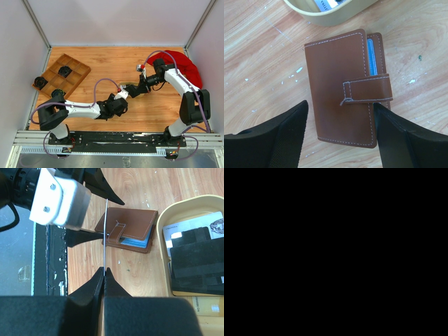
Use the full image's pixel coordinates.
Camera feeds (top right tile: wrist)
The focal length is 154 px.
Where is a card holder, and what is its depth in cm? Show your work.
Pixel: (337, 78)
Edge pixels: (342, 34), (359, 146)
Span in pixels = √((359 − 342)² + (146 − 34)²) = 113 px
Actual span ≈ 10.3 cm
Depth = focal length × actual span / span in pixels = 154 × 10.3 / 113 = 14.0 cm
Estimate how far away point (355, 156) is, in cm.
17.7
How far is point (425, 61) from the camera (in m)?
0.16
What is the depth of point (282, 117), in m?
0.10
